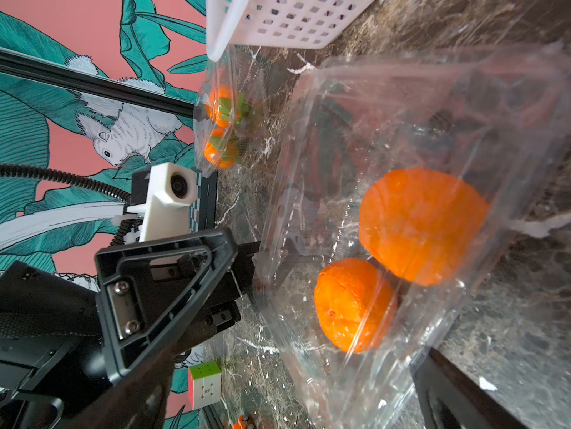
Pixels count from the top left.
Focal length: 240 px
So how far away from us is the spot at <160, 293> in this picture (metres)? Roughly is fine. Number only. 0.15
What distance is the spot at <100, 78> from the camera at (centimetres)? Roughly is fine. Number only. 62
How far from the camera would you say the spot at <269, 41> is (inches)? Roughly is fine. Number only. 8
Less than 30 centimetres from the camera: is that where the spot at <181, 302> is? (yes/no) Yes
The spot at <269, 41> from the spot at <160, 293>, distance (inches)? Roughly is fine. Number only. 8
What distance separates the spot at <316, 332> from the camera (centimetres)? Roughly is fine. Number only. 24
